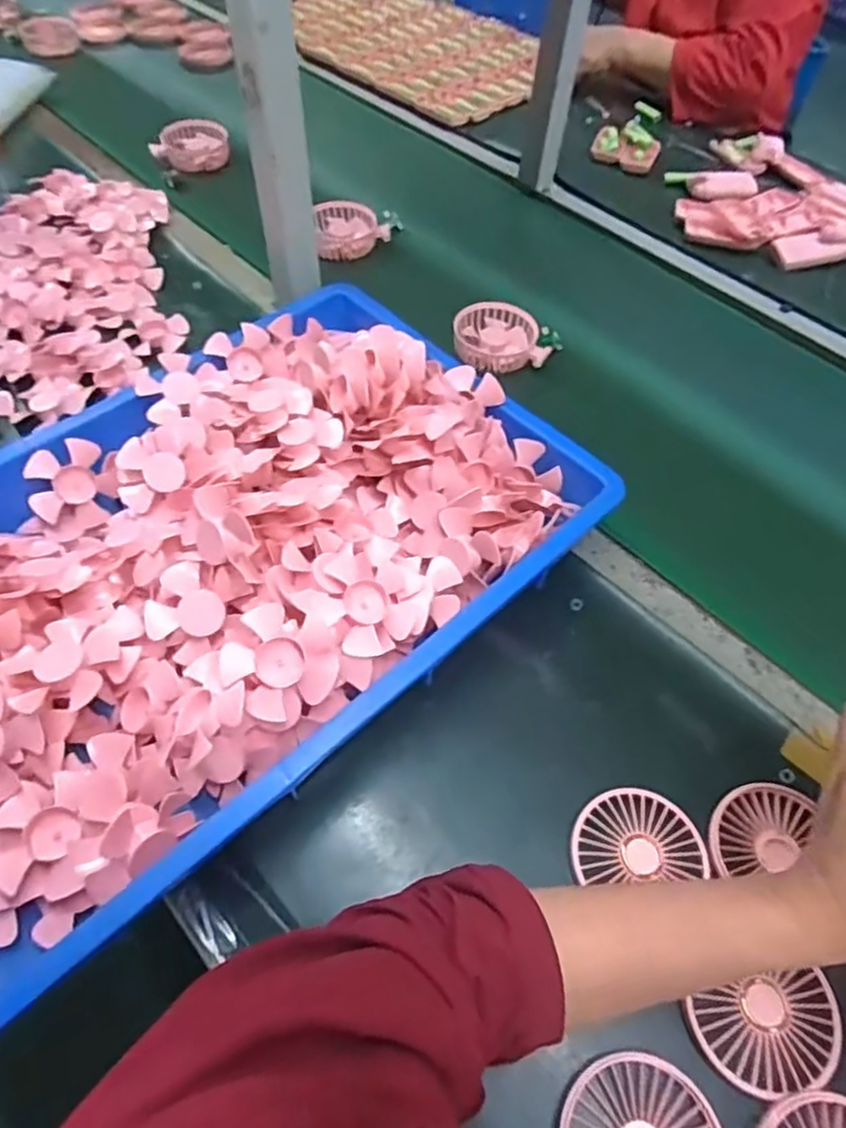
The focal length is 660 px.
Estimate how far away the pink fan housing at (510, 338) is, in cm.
72.4
